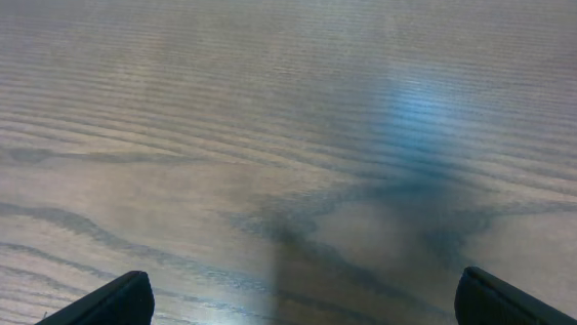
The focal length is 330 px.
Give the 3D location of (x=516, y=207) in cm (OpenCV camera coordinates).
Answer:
(13.4, 2.7, 19.1)

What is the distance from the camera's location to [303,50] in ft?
0.839

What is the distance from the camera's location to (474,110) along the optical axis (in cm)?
21.9

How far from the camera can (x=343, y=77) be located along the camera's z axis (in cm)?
24.2

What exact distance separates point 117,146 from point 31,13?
7.13 inches

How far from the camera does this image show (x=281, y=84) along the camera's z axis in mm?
245

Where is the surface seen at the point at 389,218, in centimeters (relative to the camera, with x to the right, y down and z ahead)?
(6.1, 3.4, 19.7)

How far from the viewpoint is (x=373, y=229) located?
0.641 feet

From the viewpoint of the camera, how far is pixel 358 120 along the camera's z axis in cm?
22.6

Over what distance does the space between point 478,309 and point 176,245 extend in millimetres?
173

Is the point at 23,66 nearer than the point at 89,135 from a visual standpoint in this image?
No

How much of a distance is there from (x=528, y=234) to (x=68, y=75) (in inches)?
13.59

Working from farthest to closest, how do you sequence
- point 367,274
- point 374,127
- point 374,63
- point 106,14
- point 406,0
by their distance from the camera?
1. point 106,14
2. point 406,0
3. point 374,63
4. point 374,127
5. point 367,274

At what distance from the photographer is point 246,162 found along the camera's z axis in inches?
8.76

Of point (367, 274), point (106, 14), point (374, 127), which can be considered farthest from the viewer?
point (106, 14)

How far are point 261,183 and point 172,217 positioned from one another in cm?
6.1

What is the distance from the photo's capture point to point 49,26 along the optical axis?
0.981 ft

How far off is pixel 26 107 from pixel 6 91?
0.089ft

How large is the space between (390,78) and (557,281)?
0.516ft

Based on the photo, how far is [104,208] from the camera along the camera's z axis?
0.220 m

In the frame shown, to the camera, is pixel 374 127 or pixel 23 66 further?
pixel 23 66

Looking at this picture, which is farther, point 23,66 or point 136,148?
point 23,66

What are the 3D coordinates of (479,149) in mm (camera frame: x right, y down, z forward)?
(122, -9, 208)
